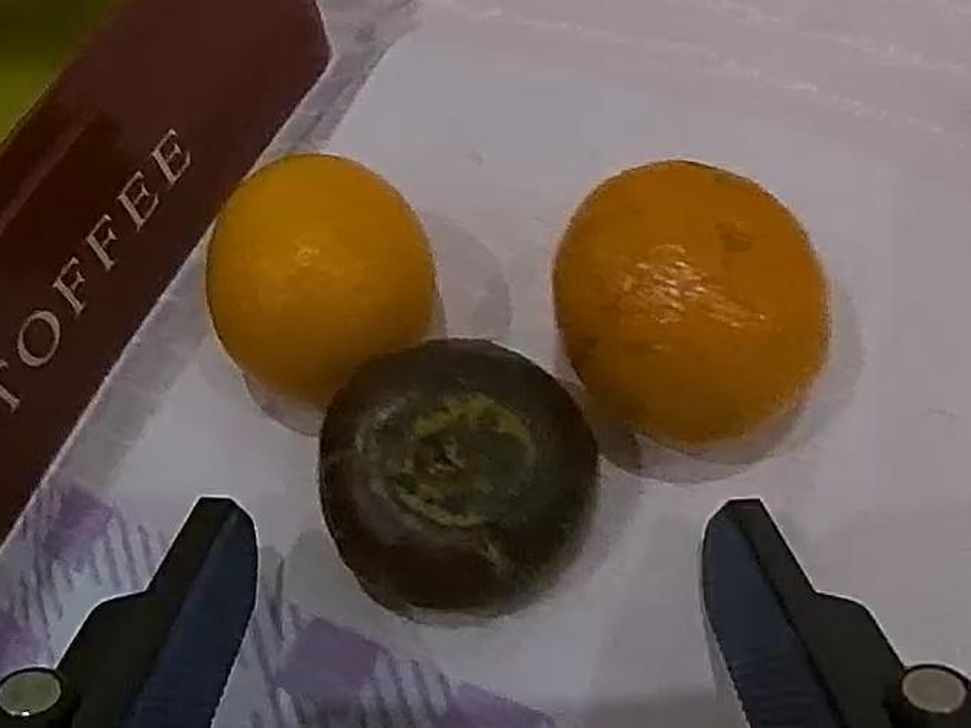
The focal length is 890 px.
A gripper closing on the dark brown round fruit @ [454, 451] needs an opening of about 3.7 centimetres.
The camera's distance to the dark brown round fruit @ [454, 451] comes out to 11.6 centimetres.
